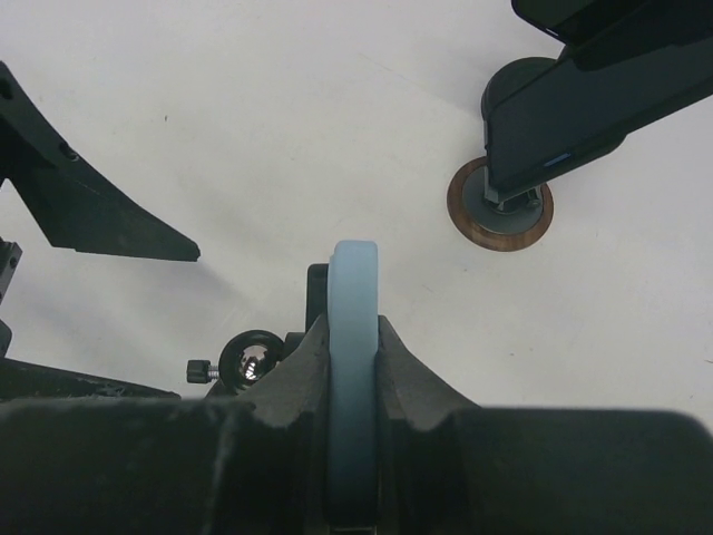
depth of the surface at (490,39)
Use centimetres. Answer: About 45.5 cm.
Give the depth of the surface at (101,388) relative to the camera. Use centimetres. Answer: About 16.9 cm.
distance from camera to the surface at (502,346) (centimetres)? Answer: About 34.5 cm.
